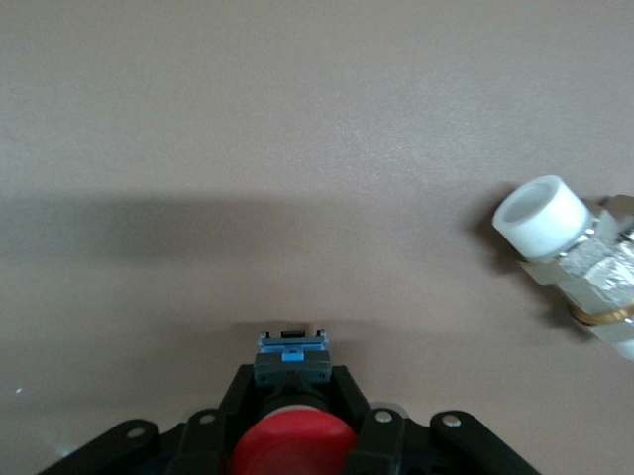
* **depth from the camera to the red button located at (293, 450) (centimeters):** 10.7
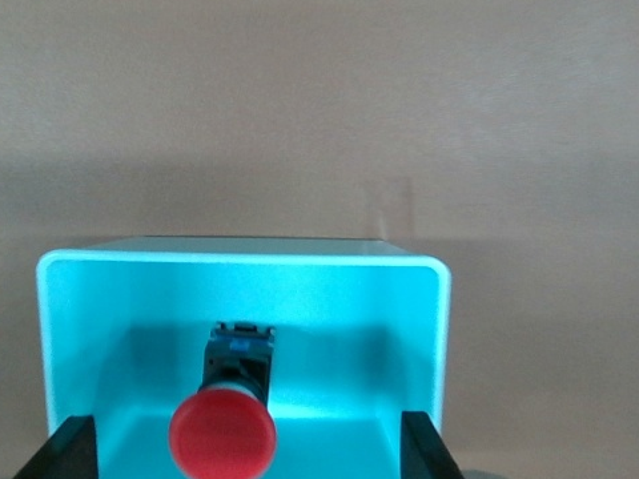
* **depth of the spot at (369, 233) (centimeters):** 25.2
